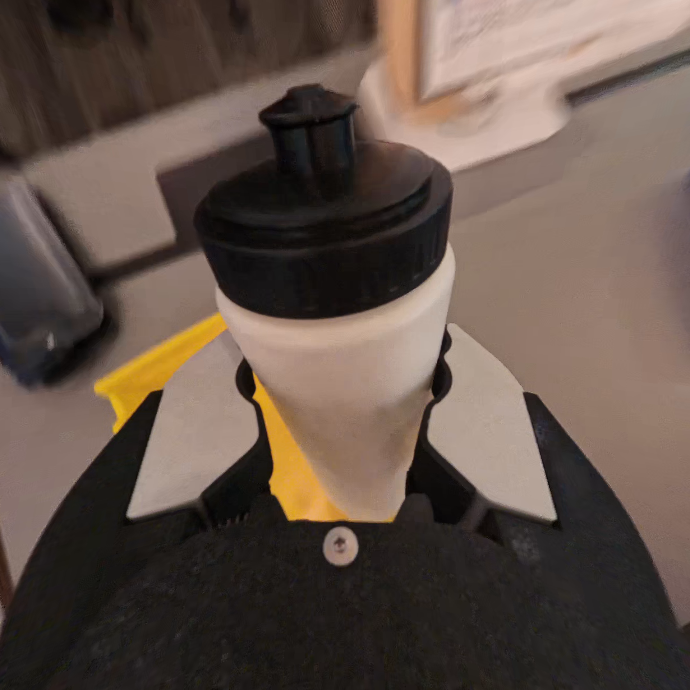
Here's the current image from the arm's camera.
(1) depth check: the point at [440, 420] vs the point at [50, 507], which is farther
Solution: The point at [50, 507]
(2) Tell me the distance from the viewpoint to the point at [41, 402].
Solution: 319 millimeters
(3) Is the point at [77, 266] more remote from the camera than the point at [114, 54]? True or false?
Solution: False
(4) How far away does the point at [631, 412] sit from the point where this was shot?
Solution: 329 millimeters
